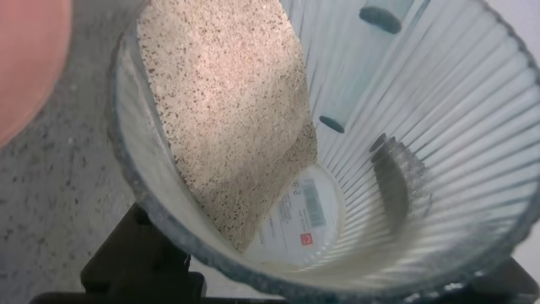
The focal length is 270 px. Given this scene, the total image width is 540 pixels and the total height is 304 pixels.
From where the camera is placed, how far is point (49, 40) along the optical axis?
3.88 inches

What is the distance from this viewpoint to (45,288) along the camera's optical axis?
15.9 centimetres

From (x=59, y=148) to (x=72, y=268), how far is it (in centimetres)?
7.7

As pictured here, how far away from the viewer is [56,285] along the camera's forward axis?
164 millimetres

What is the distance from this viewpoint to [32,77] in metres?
0.097

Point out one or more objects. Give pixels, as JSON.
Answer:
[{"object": "cup", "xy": [422, 127]}, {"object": "bowl", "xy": [24, 58]}]

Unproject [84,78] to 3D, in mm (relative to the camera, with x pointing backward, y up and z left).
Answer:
(-174, 49, 117)

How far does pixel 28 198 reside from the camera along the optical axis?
0.149 metres

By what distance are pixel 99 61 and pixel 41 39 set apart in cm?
8.9

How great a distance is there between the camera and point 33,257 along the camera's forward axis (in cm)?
15.2

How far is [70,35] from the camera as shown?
165mm

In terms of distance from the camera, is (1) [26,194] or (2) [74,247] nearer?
(1) [26,194]

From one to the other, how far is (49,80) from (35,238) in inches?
4.27

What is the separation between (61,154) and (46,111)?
0.026 metres

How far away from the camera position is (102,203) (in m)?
0.188

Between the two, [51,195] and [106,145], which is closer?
[51,195]

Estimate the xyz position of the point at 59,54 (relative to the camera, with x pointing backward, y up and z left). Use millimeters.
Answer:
(-97, 36, 75)

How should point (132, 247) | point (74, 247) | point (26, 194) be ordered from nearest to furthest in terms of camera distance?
point (132, 247) → point (26, 194) → point (74, 247)
